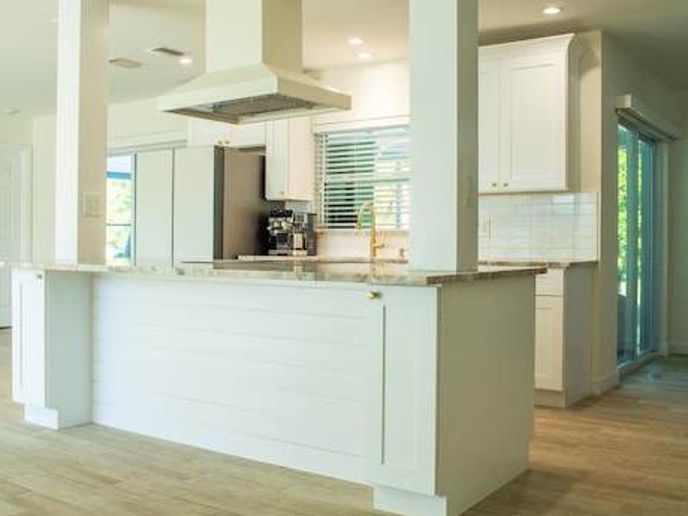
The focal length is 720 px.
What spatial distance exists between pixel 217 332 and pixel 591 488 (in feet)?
5.74

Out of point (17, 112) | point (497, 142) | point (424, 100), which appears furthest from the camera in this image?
point (17, 112)

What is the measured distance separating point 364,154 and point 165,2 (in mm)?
2134

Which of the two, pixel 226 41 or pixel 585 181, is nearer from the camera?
pixel 226 41

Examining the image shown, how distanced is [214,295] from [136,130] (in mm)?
4379

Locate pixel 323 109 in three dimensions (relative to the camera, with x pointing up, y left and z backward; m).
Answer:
(0.78, 0.11, -3.77)

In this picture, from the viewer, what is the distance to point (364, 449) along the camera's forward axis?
2.91m

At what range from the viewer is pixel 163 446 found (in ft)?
11.3

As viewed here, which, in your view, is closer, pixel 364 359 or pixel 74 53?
pixel 364 359

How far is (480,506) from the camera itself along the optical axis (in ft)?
9.02

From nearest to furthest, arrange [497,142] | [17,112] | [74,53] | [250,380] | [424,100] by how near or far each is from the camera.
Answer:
[424,100] → [250,380] → [74,53] → [497,142] → [17,112]

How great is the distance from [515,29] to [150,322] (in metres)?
3.08

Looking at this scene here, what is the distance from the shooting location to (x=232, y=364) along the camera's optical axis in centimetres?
331

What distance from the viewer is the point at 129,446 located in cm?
344

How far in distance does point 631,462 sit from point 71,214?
3.11m

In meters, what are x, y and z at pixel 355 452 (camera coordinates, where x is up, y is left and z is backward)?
(-0.80, -0.04, -2.95)

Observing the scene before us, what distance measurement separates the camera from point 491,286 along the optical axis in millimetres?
2829

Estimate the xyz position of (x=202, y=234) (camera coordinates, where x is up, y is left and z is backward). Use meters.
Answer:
(0.19, 1.12, -5.61)

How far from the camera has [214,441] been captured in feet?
11.1

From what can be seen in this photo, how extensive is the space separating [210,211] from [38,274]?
1990 millimetres

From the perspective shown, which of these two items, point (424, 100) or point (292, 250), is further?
point (292, 250)

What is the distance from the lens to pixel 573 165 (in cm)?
484

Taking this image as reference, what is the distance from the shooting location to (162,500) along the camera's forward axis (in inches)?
107
